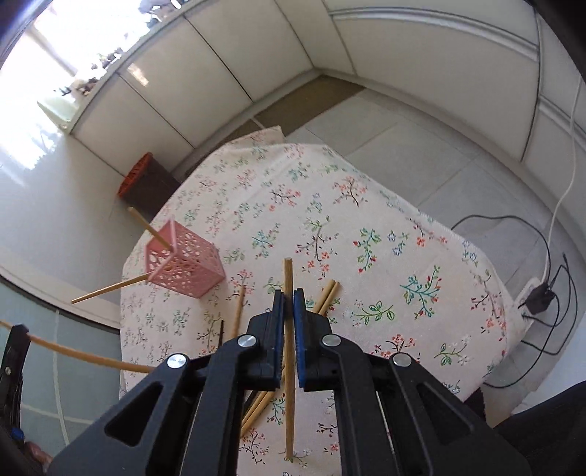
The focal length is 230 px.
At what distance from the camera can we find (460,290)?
0.574 feet

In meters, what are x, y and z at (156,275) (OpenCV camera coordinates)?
(-0.175, 0.045, 0.260)

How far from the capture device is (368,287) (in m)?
0.23

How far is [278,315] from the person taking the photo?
97 mm

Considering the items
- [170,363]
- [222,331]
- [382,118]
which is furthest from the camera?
[382,118]

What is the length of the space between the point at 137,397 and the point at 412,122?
2.858ft

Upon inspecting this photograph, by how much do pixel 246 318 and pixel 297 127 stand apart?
33.15 inches

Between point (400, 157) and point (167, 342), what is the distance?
29.06 inches

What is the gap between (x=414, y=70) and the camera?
17.76 inches

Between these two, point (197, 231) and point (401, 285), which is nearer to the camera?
point (401, 285)

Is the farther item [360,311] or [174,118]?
[174,118]

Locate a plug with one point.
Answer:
[538,300]

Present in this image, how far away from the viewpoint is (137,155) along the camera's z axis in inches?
36.85

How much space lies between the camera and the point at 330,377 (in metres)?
0.07

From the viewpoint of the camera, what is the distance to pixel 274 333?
0.280 feet

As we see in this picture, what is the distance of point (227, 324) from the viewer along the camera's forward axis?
288 millimetres

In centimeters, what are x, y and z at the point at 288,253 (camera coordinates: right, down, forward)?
(-0.2, 1.5, 29.4)

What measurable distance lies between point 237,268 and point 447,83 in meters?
0.69
